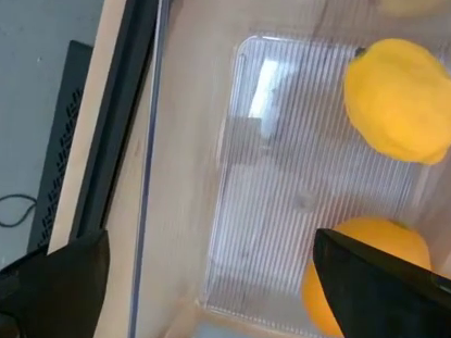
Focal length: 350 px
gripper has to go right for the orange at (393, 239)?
Yep.
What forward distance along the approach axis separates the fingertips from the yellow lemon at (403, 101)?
7.3 centimetres in the pointing direction.
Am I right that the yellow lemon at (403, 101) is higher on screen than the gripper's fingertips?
Yep.
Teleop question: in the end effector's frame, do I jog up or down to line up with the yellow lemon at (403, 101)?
Shift up.
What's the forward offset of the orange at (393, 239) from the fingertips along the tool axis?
That'd be 6.4 centimetres.
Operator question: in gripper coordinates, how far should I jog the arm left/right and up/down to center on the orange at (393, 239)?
You'd move 10.0 centimetres right and 3.1 centimetres down.
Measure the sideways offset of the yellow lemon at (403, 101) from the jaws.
Estimate: 9.6 centimetres right.
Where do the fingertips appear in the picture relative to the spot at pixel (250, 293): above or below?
The fingertips appear above the spot at pixel (250, 293) in the picture.
